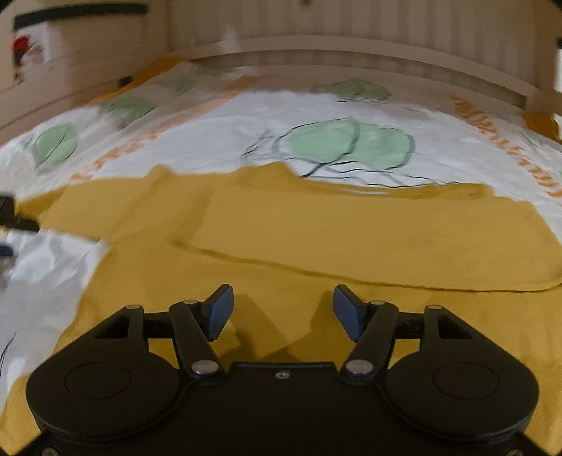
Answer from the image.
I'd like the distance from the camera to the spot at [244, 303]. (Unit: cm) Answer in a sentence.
The distance between the lens and the spot at [244, 303] is 15.7cm.
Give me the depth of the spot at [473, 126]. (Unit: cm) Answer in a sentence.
In this image, the depth of the spot at [473, 126] is roughly 58.8cm.
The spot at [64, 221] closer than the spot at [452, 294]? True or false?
False
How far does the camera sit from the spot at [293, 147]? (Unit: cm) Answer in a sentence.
Seen from the camera, the spot at [293, 147] lies at a depth of 40.6cm.
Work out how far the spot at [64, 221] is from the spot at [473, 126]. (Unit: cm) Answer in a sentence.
The spot at [473, 126] lies at a distance from the spot at [64, 221] of about 95.8cm.
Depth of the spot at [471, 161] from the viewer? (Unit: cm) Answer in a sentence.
Seen from the camera, the spot at [471, 161] lies at a depth of 34.1cm.
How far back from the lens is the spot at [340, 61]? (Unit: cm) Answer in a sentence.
The spot at [340, 61] lies at roughly 93.3cm from the camera.
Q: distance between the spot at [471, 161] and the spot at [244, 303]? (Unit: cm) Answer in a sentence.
As the crow flies, the spot at [471, 161] to the spot at [244, 303] is 41.5cm.
